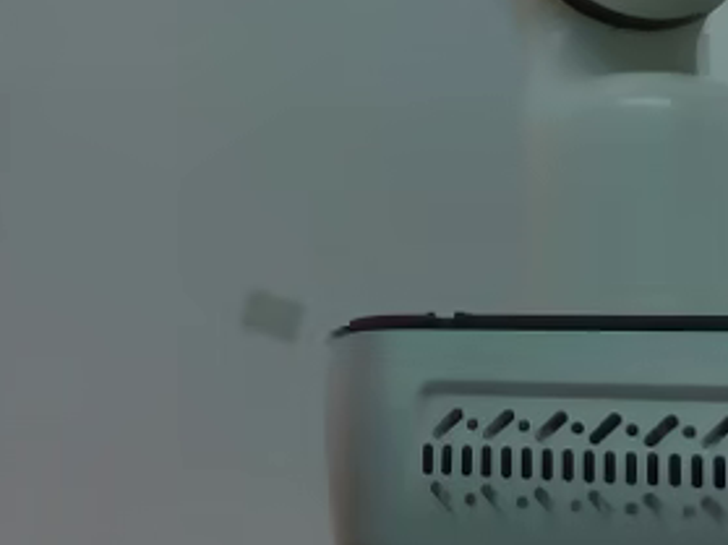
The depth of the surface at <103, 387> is 816mm.
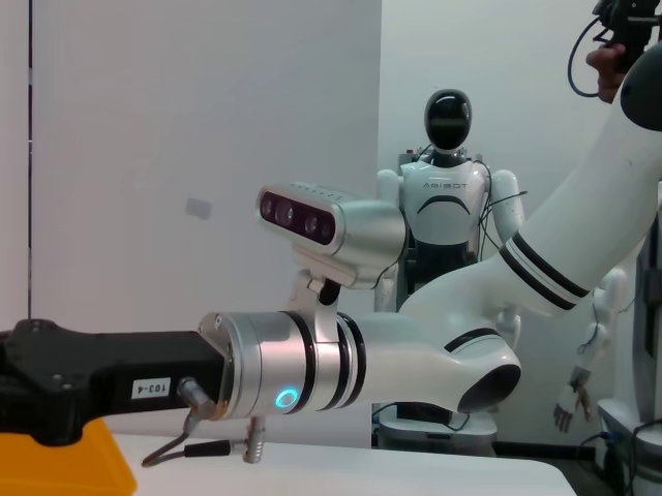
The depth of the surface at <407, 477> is 618mm.
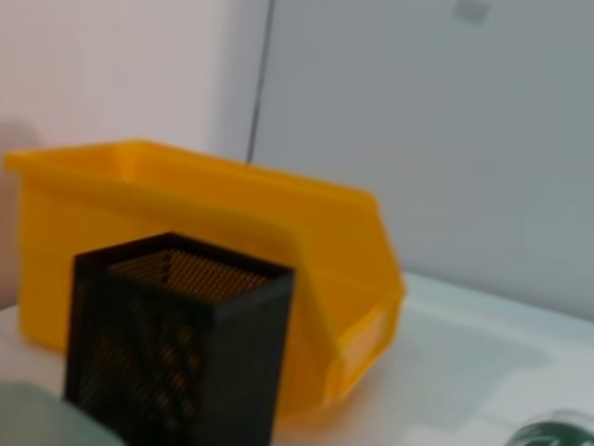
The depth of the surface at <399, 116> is 784mm.
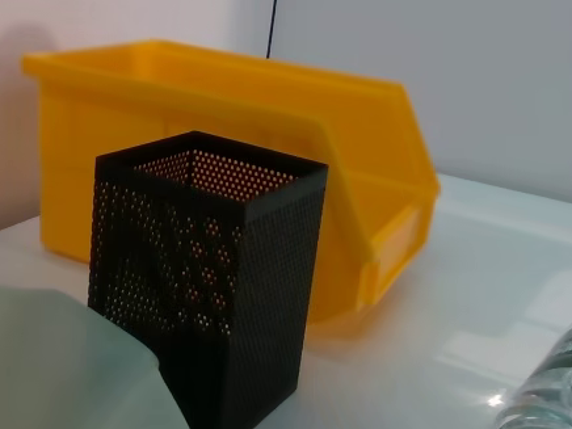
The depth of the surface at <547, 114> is 734mm.
